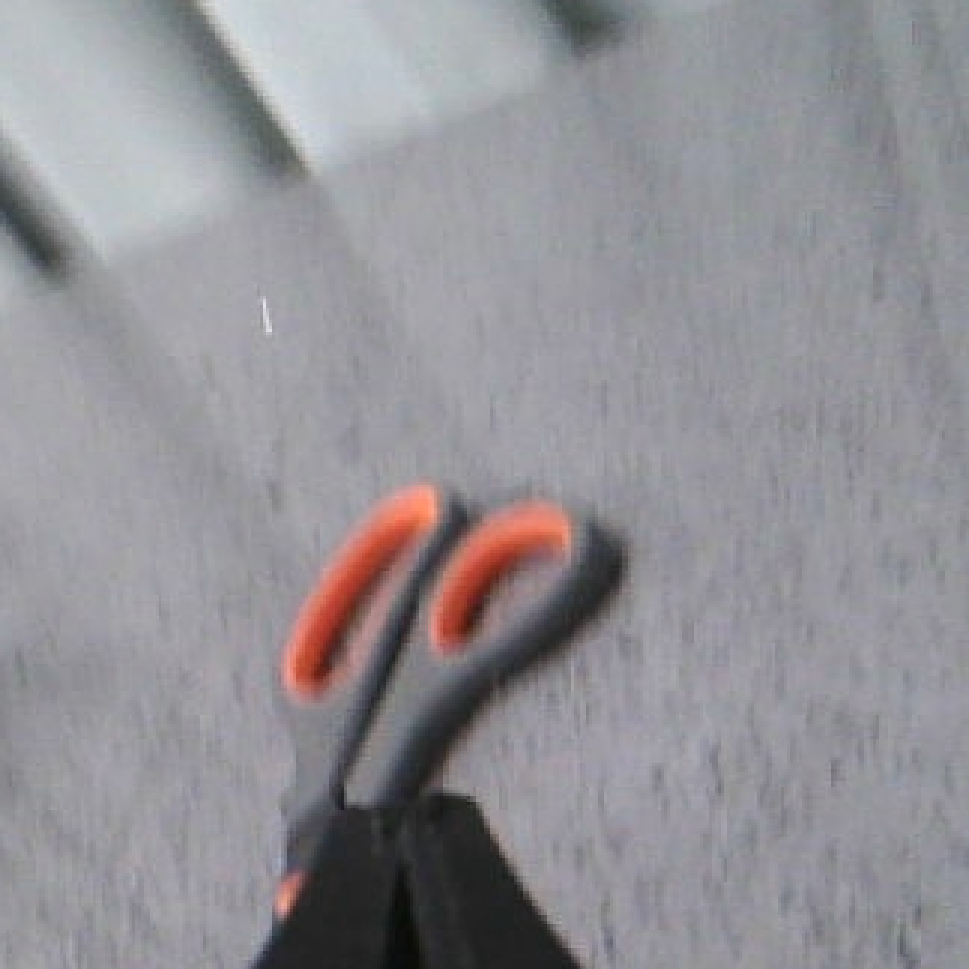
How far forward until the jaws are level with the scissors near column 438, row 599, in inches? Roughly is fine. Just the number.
8
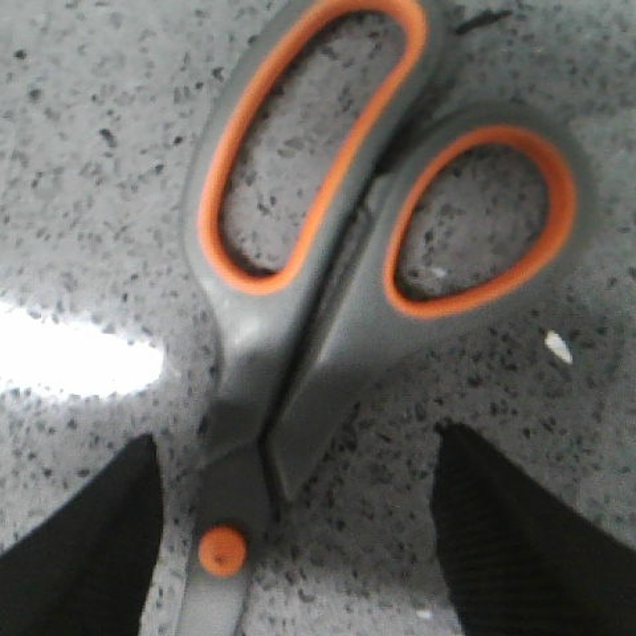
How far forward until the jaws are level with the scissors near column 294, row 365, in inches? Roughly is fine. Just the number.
1
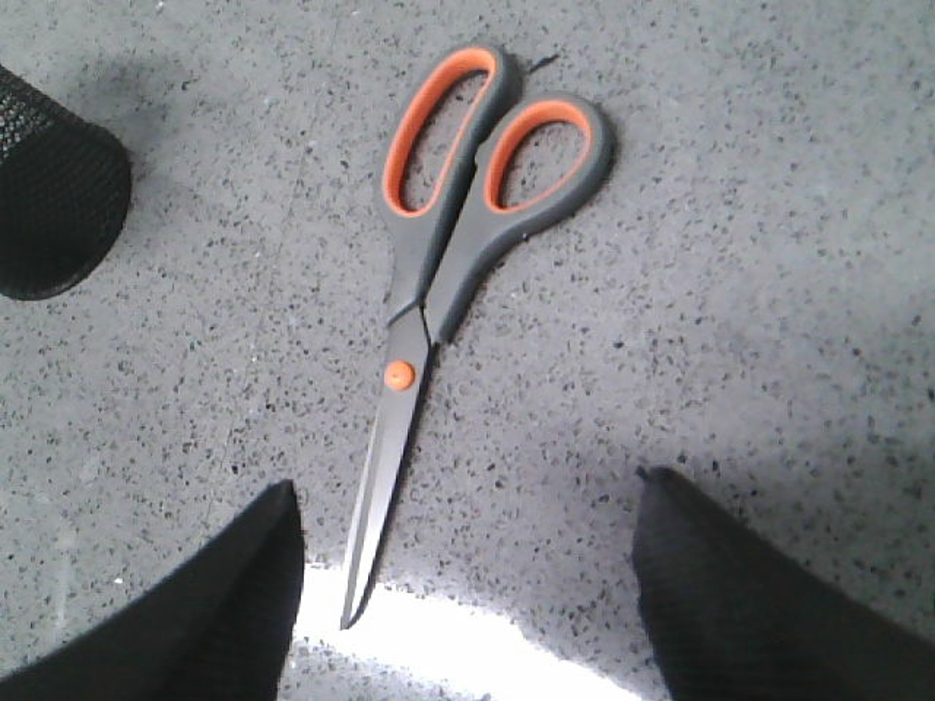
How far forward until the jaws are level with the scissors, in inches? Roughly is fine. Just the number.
6
